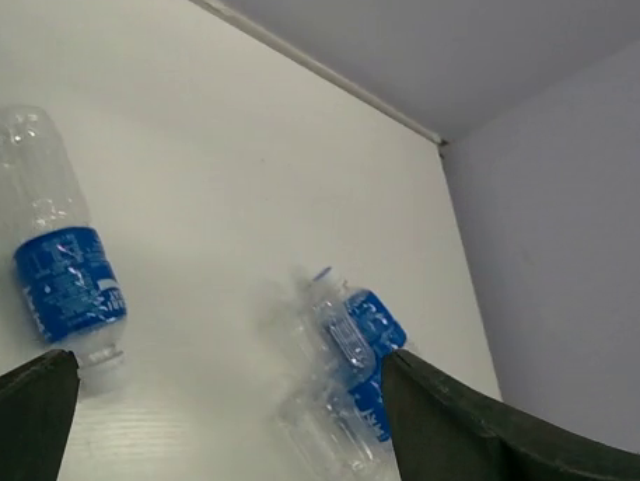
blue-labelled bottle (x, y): (59, 262)
